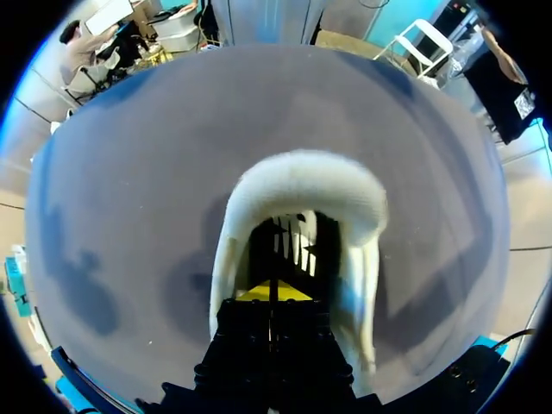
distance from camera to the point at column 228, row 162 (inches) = 6.3
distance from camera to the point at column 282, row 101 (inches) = 6.8
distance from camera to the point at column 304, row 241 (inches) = 4.9
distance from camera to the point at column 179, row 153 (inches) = 6.3
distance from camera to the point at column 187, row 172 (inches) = 6.2
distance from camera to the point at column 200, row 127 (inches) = 6.5
